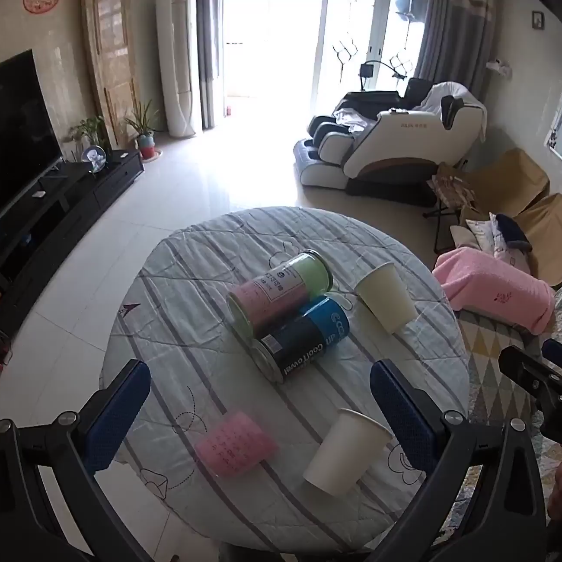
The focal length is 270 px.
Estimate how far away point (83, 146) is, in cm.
147.7
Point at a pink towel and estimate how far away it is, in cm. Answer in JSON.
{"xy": [476, 282], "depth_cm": 64.3}
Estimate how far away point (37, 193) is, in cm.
108.9
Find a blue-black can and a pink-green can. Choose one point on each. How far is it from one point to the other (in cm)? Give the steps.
Blue-black can: at (320, 324), depth ~ 29.4 cm
Pink-green can: at (265, 299), depth ~ 30.9 cm
Gap in the image plane ~ 6.9 cm
Depth gap = 30.9 - 29.4 = 1.5 cm
Distance = sqrt(gap in the image plane**2 + depth gap**2) = sqrt(6.9**2 + 1.5**2) = 7.1 cm
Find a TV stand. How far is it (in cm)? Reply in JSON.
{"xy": [70, 205], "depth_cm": 126.3}
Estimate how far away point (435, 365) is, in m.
0.316
